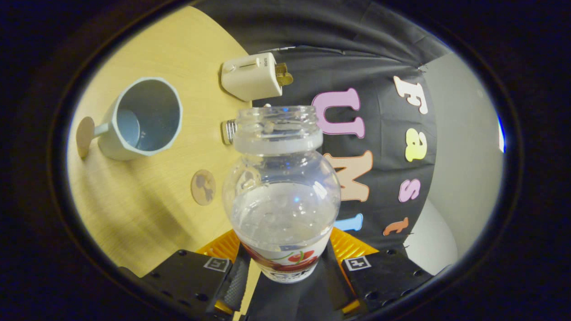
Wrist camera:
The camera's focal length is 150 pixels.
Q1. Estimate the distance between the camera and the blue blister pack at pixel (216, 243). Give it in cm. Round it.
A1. This photo doesn't show any blue blister pack.

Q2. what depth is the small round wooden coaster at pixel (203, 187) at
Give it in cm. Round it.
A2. It's 26 centimeters away.

